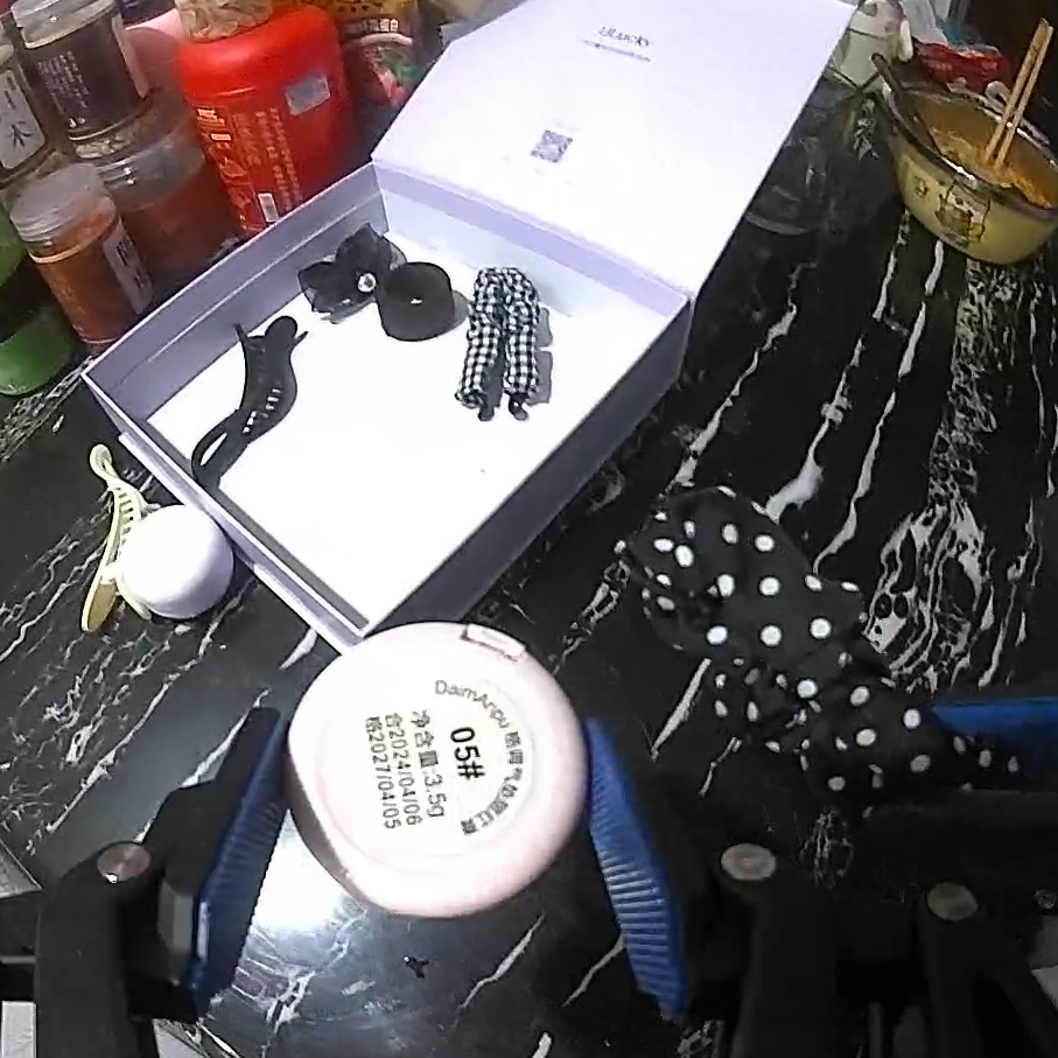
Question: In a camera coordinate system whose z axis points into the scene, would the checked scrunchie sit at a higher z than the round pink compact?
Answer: yes

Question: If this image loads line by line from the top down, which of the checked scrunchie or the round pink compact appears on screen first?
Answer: the checked scrunchie

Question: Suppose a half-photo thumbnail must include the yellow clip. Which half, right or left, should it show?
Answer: left

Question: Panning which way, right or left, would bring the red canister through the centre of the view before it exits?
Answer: left

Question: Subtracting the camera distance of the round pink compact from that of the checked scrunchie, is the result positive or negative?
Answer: positive

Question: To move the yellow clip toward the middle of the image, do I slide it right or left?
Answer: right

